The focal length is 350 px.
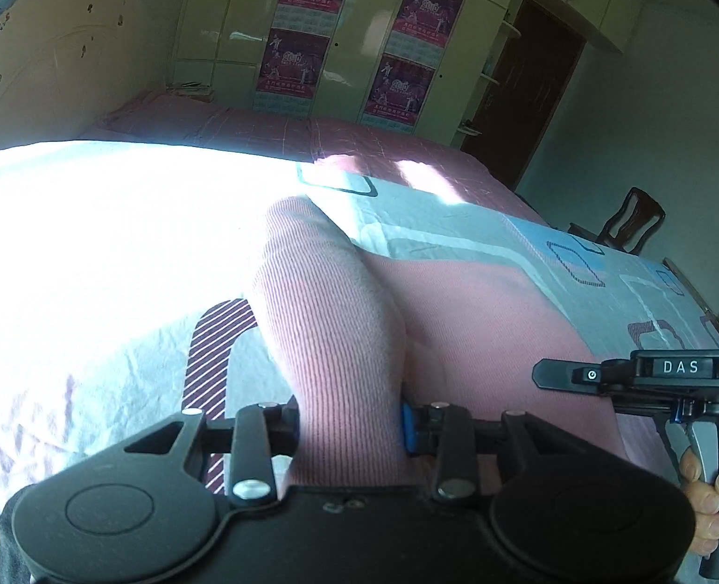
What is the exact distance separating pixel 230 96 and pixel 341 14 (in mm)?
908

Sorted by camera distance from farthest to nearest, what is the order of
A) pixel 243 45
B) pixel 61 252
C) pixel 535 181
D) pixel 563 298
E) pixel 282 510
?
pixel 535 181, pixel 243 45, pixel 563 298, pixel 61 252, pixel 282 510

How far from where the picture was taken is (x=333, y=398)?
0.392ft

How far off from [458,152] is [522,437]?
6.647 feet

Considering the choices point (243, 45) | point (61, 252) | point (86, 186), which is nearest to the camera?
point (61, 252)

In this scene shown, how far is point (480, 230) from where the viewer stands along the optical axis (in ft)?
1.500

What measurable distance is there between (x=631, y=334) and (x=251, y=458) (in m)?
0.536

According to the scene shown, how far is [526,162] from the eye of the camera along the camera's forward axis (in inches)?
124.48

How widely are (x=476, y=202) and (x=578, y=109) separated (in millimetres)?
2702

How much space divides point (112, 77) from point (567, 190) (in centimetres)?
353.4

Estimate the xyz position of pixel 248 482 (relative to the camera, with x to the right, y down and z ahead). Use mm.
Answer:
(-22, 38, 60)

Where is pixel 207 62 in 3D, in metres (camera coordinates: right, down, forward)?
(-0.988, -1.522, 1.755)

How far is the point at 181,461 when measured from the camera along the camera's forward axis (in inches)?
2.59

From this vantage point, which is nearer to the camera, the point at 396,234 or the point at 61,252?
the point at 61,252

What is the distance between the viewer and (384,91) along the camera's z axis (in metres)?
2.107

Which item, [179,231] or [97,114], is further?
[97,114]

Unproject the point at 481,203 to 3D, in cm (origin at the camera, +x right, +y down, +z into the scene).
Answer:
(45.3, -33.1, 121.1)

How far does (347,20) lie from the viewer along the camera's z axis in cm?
172.5

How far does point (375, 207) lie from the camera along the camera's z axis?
408 millimetres

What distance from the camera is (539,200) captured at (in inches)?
125.55

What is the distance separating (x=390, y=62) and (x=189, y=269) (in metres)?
2.329

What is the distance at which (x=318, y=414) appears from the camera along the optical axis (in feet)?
0.378
